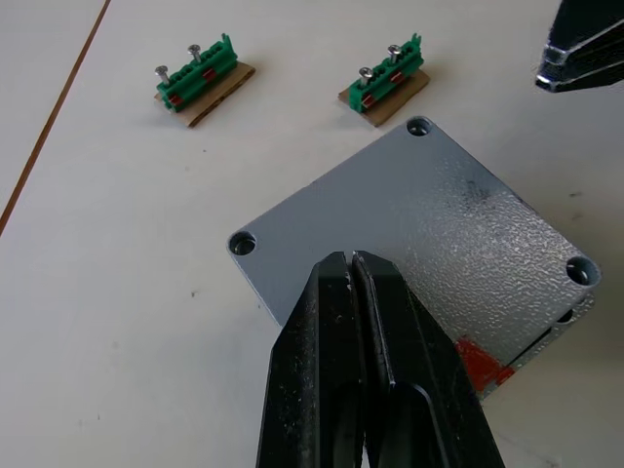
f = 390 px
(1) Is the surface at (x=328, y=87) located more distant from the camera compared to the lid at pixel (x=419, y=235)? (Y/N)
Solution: Y.
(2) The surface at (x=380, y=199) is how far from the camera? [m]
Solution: Somewhere near 0.114 m.
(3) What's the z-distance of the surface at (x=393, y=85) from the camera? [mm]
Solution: It's 191 mm away.
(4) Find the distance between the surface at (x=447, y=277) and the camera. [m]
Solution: That's 0.103 m.
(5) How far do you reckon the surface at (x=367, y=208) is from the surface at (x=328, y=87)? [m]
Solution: 0.118 m
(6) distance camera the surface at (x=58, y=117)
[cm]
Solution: The surface at (x=58, y=117) sits about 20.5 cm away.
